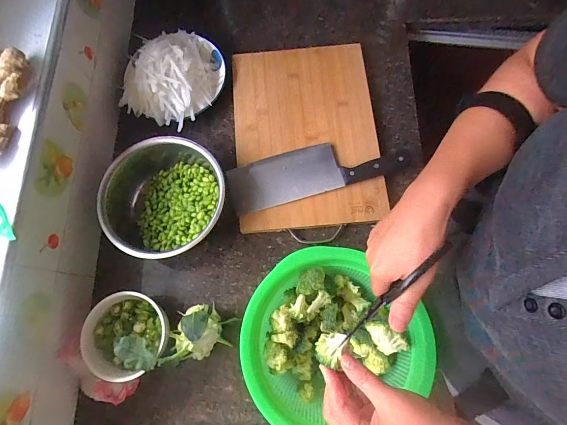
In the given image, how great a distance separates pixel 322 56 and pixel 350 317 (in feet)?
1.487

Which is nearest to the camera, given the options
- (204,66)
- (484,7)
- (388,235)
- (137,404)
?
(388,235)

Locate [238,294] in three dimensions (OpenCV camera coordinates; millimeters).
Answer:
(-69, 127, 516)

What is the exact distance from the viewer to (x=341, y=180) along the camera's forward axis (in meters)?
0.535

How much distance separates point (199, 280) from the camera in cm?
52.4

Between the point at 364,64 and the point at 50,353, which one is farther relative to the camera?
the point at 364,64

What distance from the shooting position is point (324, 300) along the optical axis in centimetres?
44.2

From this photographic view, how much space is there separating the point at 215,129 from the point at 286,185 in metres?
0.172

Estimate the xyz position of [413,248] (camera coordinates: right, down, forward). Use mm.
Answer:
(126, 35, 324)

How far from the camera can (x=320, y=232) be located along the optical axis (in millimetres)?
542

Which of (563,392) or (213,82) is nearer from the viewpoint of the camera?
(563,392)

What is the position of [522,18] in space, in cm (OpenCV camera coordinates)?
(49.4, -40.2, 69.2)

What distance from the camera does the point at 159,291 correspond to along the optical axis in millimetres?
515

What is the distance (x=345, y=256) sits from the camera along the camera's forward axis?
0.441 meters

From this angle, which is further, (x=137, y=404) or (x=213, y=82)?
(x=213, y=82)

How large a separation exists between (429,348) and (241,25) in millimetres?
624

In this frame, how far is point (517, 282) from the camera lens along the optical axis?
27.1 centimetres

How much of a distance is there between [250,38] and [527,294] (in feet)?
2.018

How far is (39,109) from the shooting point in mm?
432

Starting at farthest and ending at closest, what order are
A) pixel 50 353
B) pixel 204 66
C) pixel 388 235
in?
1. pixel 204 66
2. pixel 50 353
3. pixel 388 235

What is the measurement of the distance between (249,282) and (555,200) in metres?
0.393

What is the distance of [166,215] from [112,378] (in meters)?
0.234

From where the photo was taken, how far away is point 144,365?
1.414 ft
